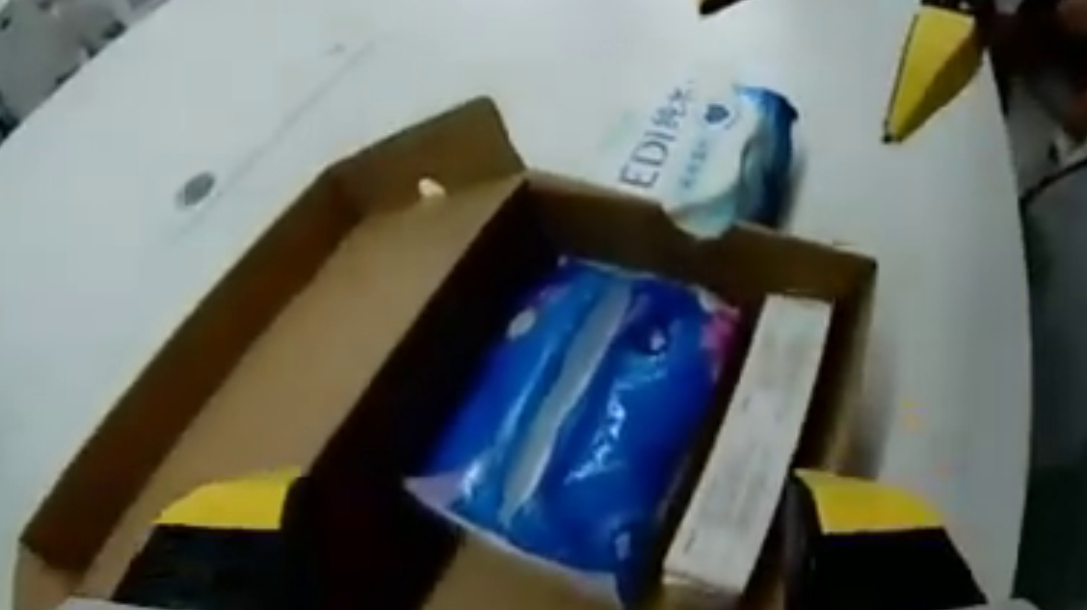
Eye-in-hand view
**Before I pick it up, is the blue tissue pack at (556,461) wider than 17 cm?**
nope

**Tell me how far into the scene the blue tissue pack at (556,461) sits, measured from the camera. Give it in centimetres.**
Roughly 20.8 cm from the viewpoint.

